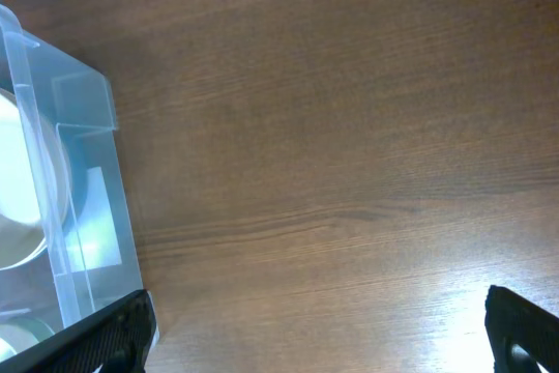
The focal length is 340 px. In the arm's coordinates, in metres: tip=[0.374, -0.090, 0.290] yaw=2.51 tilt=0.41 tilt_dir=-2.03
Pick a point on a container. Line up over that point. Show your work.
Container: pixel (69, 276)
Going straight down, the gripper lands at: (332, 208)
Gap right in the image ≈ -0.223 m
Gap up in the image ≈ -0.049 m
Image right, in the arm's axes = (cos(yaw), sin(yaw)) = (cos(2.51), sin(2.51)) = (-0.807, 0.590)
Image up, in the arm's axes = (-sin(yaw), cos(yaw)) = (-0.590, -0.807)
Move = gap right × image right + gap up × image up = -0.223 × (-0.807, 0.590) + (-0.049) × (-0.590, -0.807) = (0.209, -0.092) m
Target = tip + move = (0.374, -0.090) + (0.209, -0.092) = (0.583, -0.182) m
Distance to move = √(0.209² + (-0.092)²) = 0.228 m
Already lined up (within 0.02 m)? 0.228 ≥ 0.02, so no
